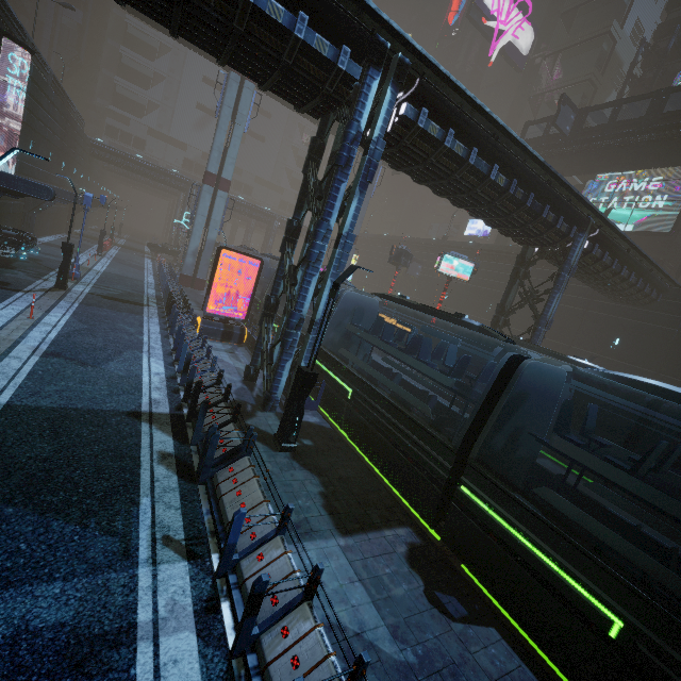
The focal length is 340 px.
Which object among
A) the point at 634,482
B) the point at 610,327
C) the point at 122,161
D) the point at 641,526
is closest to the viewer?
the point at 634,482

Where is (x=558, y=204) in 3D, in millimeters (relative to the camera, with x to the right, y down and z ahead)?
(9970, -6216, 15602)

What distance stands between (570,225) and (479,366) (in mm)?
8740

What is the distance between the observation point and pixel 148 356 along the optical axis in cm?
1326

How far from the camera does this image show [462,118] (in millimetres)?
11672

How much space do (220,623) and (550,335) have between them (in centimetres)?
3307

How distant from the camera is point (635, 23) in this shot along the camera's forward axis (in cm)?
4788

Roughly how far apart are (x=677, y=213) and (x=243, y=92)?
4150 cm

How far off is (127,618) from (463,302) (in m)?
39.2

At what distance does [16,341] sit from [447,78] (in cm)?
1620

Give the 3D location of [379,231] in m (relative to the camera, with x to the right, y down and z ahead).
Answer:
(9.03, -25.34, 79.12)

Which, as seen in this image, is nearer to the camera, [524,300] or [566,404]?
[566,404]

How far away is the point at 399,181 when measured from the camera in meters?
73.2

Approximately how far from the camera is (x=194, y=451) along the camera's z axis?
27.7ft

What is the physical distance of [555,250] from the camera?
18.9 meters

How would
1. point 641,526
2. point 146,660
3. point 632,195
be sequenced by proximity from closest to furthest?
point 146,660, point 641,526, point 632,195

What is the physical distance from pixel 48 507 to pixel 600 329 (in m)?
33.9

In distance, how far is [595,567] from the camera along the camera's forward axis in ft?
18.4

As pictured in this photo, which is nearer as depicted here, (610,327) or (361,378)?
(361,378)

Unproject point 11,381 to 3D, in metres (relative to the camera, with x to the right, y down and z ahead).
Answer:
(-8.58, 1.07, 8.88)

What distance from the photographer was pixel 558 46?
51.3 meters

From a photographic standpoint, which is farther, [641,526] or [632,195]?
[632,195]

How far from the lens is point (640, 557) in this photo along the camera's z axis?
534 centimetres
